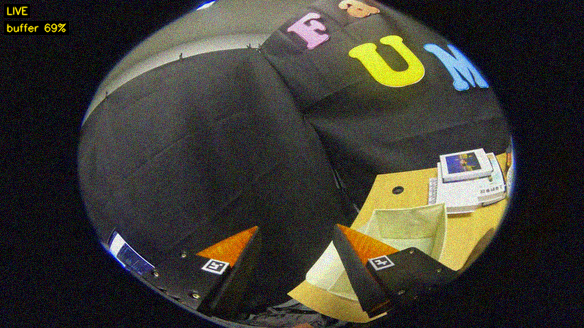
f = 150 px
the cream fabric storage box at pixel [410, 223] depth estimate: 10.5 inches.
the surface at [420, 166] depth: 23.1 inches.
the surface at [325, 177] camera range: 37.0 inches.
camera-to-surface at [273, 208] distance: 27.6 inches.
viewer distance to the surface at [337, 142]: 35.1 inches.
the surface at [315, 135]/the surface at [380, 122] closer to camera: The surface at [380, 122].
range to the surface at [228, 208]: 21.9 inches.
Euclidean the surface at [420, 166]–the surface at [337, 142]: 20.9 inches.
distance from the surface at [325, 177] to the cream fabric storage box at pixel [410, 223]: 27.0 inches.
